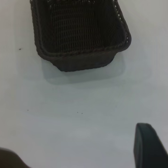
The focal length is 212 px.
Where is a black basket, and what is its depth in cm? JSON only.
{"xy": [80, 57], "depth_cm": 41.6}
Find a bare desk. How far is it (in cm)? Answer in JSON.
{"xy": [76, 122], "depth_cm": 45.5}
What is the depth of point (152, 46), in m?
0.564
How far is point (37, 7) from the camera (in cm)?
48.0
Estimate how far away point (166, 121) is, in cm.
46.1
